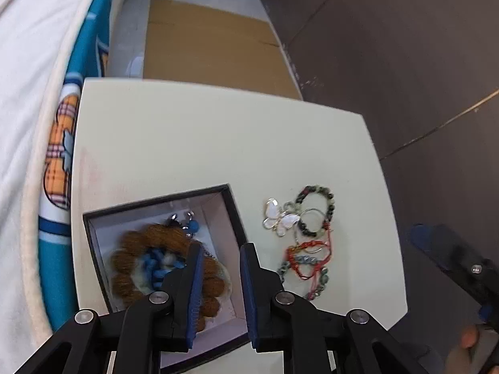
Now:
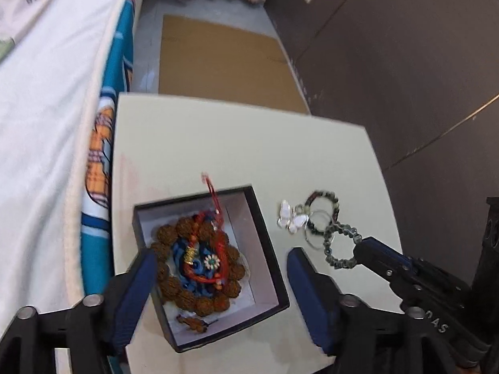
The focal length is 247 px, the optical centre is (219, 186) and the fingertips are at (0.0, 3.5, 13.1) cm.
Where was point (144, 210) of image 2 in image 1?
[101, 217]
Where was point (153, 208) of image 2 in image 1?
[112, 214]
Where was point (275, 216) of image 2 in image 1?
[261, 217]
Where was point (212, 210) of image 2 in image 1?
[185, 212]
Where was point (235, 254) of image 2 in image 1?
[212, 267]
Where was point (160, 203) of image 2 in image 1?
[120, 208]
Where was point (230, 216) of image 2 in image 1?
[207, 219]
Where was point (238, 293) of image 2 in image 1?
[217, 311]
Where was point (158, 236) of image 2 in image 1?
[123, 243]
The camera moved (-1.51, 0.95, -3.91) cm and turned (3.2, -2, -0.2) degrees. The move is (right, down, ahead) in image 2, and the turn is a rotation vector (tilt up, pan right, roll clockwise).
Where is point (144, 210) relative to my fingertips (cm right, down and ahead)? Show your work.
Same point in image 1: (101, 217)
Lens distortion: too large to triangulate
Depth ≈ 19.1 cm
Right of the camera ≈ -6.1 cm
Down from the camera ≈ 1.9 cm
Offset = (right, down, depth) - fingertips = (-6.1, 1.9, 19.1) - (0.0, 3.5, 13.1) = (-6.1, -1.6, 6.0) cm
Between the fingers? no
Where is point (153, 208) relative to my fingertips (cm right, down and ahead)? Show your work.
Same point in image 1: (112, 214)
Lens distortion: too large to triangulate
Depth ≈ 19.1 cm
Right of the camera ≈ -5.3 cm
Down from the camera ≈ 1.7 cm
Offset = (right, down, depth) - fingertips = (-5.3, 1.7, 19.1) - (0.0, 3.5, 13.1) = (-5.3, -1.8, 6.0) cm
Between the fingers? no
